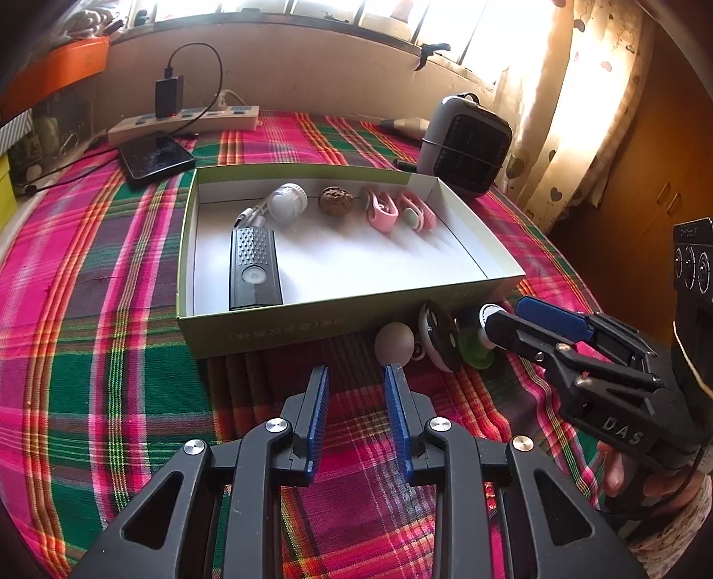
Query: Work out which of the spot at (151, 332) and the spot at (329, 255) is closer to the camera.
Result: The spot at (151, 332).
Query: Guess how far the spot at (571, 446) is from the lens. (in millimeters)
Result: About 143 mm.
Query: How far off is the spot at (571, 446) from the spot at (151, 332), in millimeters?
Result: About 298 mm.
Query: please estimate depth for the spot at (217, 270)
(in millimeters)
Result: About 159 mm.
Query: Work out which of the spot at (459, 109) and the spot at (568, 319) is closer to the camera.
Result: The spot at (568, 319).
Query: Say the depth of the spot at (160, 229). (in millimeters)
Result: About 168 mm.
